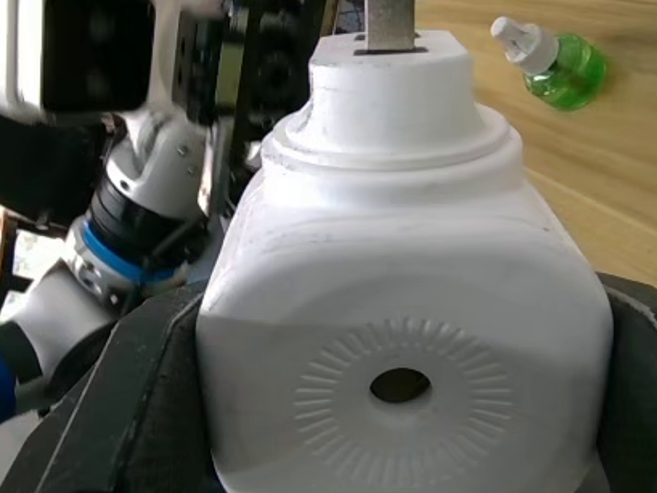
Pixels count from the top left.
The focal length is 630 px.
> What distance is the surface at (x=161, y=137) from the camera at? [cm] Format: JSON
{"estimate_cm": 30.5}
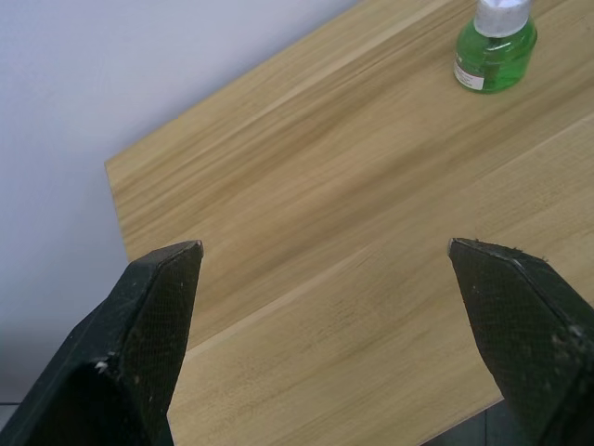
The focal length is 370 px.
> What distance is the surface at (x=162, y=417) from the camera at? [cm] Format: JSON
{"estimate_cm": 6.9}
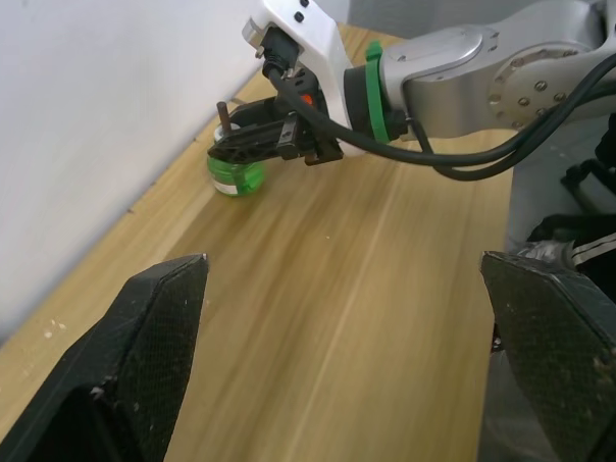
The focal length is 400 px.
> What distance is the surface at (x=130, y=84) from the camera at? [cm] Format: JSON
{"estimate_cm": 29.6}
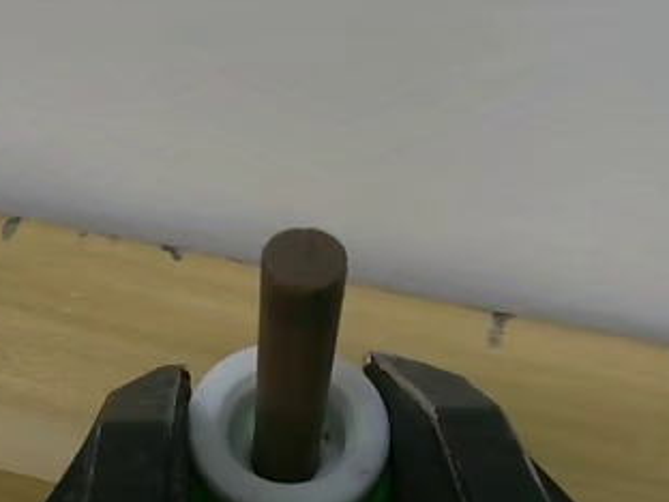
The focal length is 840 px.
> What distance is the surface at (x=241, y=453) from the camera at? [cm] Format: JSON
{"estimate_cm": 8.5}
